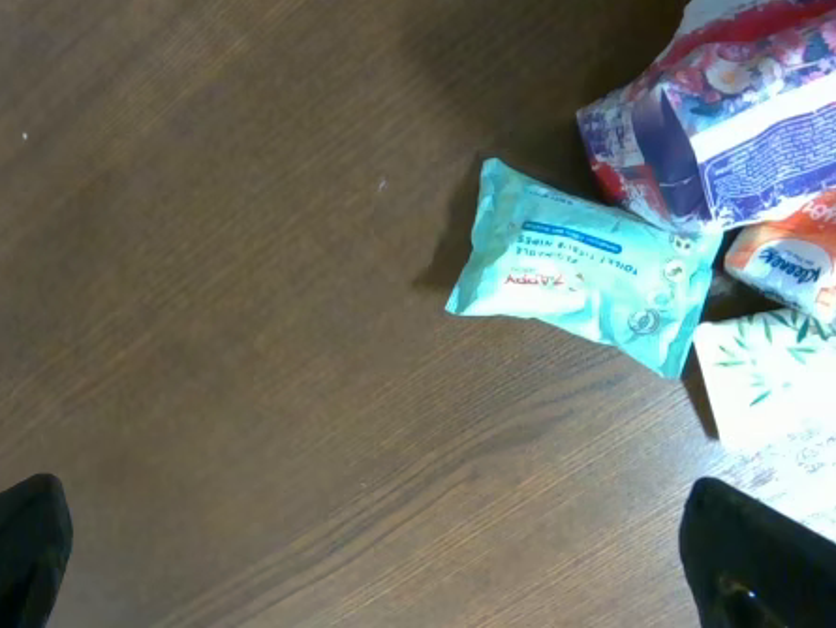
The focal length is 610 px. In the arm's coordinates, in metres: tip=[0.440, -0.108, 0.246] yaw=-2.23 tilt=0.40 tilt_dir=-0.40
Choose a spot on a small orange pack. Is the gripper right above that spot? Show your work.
Small orange pack: pixel (806, 258)
Where the gripper would land: (418, 332)
Gap right in the picture ≈ 0.182 m
Gap up in the picture ≈ 0.043 m
Picture right, in the arm's axes = (cos(yaw), sin(yaw)) = (cos(-2.23), sin(-2.23)) = (-0.612, -0.790)
Picture up, in the arm's axes = (-sin(yaw), cos(yaw)) = (0.790, -0.612)
Move = gap right × picture right + gap up × picture up = 0.182 × (-0.612, -0.790) + 0.043 × (0.790, -0.612) = (-0.077, -0.170) m
New position = tip + move = (0.440, -0.108) + (-0.077, -0.170) = (0.363, -0.278) m
Length of the move = √((-0.077)² + (-0.170)²) = 0.187 m
Lined up (within 0.02 m)? 0.187 ≥ 0.02, so no
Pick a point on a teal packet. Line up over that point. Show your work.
Teal packet: pixel (575, 267)
Where the gripper would land: (418, 332)
Gap right in the picture ≈ 0.079 m
Gap up in the picture ≈ 0.037 m
Picture right, in the arm's axes = (cos(yaw), sin(yaw)) = (cos(-2.23), sin(-2.23)) = (-0.612, -0.790)
Picture up, in the arm's axes = (-sin(yaw), cos(yaw)) = (0.790, -0.612)
Move = gap right × picture right + gap up × picture up = 0.079 × (-0.612, -0.790) + 0.037 × (0.790, -0.612) = (-0.019, -0.085) m
New position = tip + move = (0.440, -0.108) + (-0.019, -0.085) = (0.421, -0.193) m
Length of the move = √((-0.019)² + (-0.085)²) = 0.087 m
Already lined up (within 0.02 m)? 0.087 ≥ 0.02, so no
